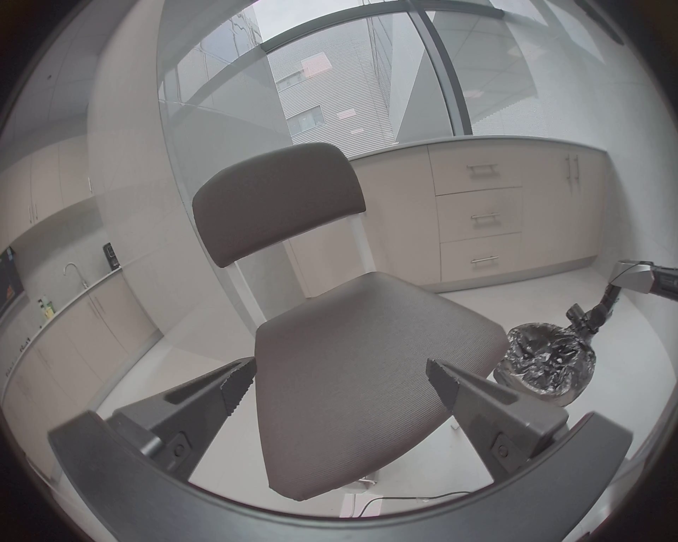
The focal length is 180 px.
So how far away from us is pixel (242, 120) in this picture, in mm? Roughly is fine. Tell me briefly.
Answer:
Its depth is about 681 mm.
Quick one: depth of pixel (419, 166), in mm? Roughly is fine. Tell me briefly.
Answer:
Roughly 661 mm.
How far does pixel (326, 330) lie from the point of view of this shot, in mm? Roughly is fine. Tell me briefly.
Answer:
The camera is 329 mm from pixel (326, 330).
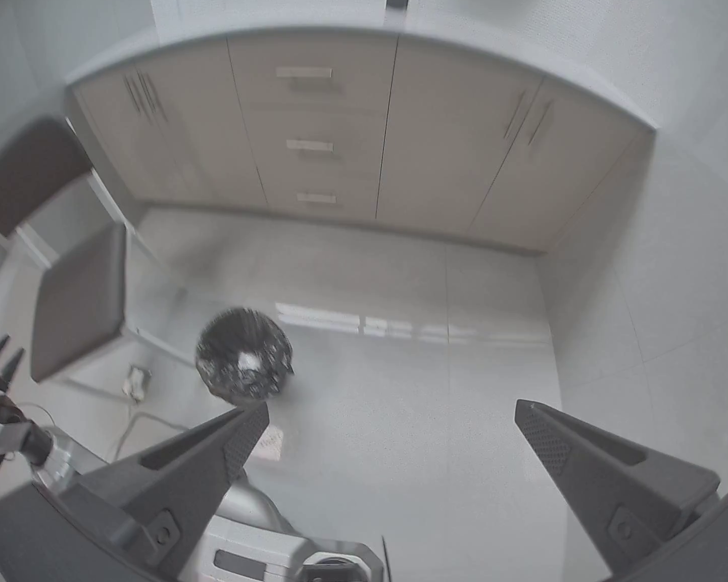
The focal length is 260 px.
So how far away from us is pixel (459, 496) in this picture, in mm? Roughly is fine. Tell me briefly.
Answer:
Its depth is about 683 mm.
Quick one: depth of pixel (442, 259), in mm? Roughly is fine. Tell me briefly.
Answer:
Roughly 1104 mm.
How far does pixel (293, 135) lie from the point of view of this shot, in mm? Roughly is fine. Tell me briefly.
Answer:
The camera is 724 mm from pixel (293, 135).
